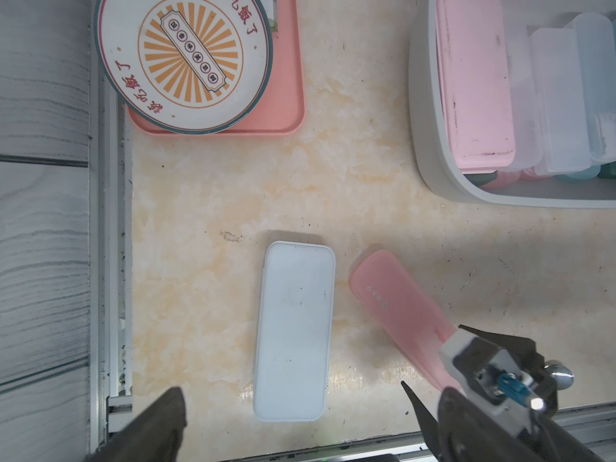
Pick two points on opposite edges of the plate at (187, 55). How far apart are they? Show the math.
Real size: about 19.2 cm
Edges: (104, 67), (271, 67)
Size in the image = 271 - 104 = 167 px
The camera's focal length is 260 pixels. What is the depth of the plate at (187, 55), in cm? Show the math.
Depth = focal length * real size / size in the image = 260 * 19.2 / 167 = 29.9 cm
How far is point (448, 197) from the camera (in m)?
0.350
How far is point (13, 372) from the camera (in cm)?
25.5
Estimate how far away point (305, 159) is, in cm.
35.9
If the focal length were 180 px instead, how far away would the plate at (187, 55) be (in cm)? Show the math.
Depth = focal length * real size / size in the image = 180 * 19.2 / 167 = 20.7 cm
